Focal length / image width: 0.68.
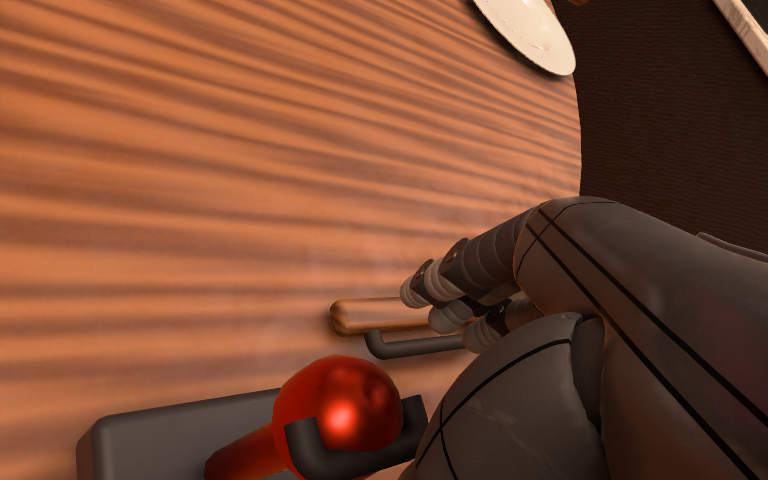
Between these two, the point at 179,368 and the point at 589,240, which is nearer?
the point at 589,240

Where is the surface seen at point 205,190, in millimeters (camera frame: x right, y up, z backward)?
(-105, 29, -311)

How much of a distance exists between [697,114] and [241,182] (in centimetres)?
210.1

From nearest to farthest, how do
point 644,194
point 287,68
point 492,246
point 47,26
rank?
point 492,246
point 47,26
point 287,68
point 644,194

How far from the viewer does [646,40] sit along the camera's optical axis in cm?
211.4

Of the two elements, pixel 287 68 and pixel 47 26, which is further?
pixel 287 68

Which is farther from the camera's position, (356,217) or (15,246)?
(356,217)

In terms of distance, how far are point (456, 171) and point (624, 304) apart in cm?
42.3

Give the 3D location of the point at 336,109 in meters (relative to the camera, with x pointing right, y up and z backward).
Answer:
(-0.038, 0.104, -0.423)

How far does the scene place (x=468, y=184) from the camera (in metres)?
0.49

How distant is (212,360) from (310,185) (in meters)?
0.14

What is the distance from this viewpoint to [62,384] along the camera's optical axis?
221mm

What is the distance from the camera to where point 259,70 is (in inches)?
15.35

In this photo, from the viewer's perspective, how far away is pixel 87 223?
10.22 inches

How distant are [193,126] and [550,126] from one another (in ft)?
1.58

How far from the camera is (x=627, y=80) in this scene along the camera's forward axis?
7.108 feet

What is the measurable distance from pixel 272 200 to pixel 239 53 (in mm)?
125

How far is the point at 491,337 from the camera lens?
0.18 m

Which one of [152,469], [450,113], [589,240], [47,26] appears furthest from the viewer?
[450,113]

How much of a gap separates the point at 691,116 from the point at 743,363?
2.27 m

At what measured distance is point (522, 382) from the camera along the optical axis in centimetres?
7.4

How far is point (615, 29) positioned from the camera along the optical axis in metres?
2.21

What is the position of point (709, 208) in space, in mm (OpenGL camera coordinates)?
(1182, 114, -1919)
